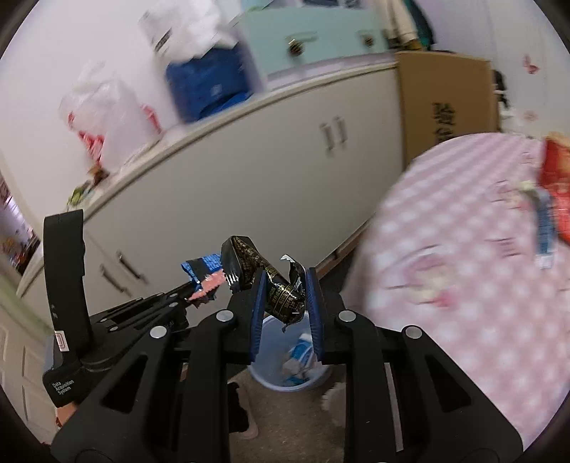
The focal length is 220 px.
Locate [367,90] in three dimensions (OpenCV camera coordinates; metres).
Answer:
(0.310, -0.495, 0.698)

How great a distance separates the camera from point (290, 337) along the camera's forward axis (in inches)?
27.22

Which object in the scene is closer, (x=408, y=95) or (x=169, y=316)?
(x=169, y=316)

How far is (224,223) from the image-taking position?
0.590m

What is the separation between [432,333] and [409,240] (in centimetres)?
7.8

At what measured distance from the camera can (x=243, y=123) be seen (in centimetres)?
50.5

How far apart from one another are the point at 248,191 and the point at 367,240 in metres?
0.461

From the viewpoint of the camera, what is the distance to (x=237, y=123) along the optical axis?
0.495 meters

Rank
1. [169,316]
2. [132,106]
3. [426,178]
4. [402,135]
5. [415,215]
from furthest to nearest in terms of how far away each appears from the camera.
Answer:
[402,135]
[132,106]
[426,178]
[415,215]
[169,316]

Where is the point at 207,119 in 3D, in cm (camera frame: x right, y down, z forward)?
(-21.7, -27.7, 53.6)

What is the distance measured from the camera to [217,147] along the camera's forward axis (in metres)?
0.493

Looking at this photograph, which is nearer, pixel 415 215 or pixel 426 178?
pixel 415 215

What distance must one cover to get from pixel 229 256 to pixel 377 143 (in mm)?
906

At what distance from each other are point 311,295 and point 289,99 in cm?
58.4

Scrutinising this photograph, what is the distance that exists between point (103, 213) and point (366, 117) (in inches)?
35.55

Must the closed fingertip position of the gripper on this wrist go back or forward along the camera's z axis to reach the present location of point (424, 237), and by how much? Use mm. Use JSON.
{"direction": "forward", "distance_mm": 22}

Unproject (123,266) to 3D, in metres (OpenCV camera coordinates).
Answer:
(-0.424, 0.124, 0.446)

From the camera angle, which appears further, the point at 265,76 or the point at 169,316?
the point at 265,76

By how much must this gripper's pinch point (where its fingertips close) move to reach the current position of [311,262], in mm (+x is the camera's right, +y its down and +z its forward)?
(104, 143, 772)

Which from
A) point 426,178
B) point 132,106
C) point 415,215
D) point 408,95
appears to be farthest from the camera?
point 408,95

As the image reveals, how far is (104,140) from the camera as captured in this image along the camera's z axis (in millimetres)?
417

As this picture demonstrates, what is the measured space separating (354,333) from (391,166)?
1096 millimetres

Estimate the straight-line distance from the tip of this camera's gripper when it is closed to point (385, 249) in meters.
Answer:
0.081

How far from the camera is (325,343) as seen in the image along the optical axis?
66 millimetres

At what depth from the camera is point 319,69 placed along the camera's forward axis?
2.184 ft

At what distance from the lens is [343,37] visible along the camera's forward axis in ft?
2.095

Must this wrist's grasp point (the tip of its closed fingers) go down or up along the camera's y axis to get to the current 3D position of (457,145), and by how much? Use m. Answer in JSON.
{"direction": "up", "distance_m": 0.144}
